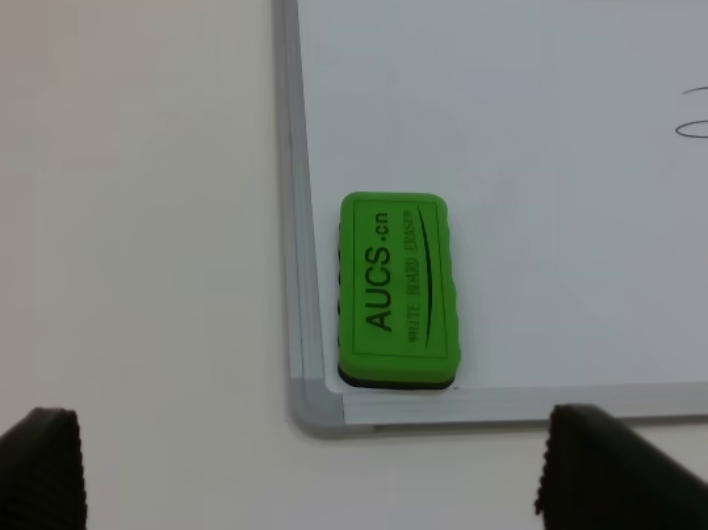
Can the hand, opened 2.8 centimeters, get around the eraser located at 396,290? (Y/N)
Answer: N
Depth to the eraser located at 396,290, please. In cm, please.
Answer: 40.4 centimeters
